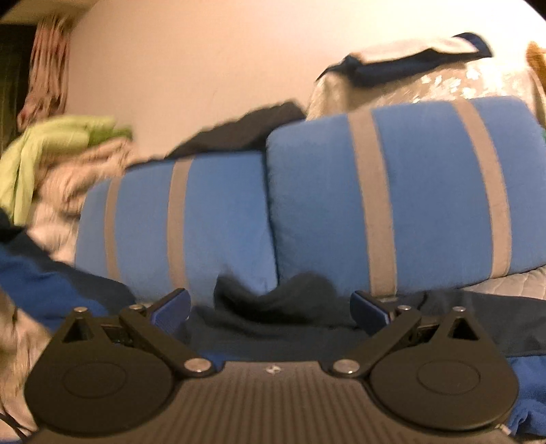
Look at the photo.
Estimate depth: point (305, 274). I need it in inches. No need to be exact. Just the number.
13

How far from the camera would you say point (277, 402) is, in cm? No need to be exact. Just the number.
4

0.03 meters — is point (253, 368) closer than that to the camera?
No.

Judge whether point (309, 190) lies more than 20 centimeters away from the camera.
Yes.

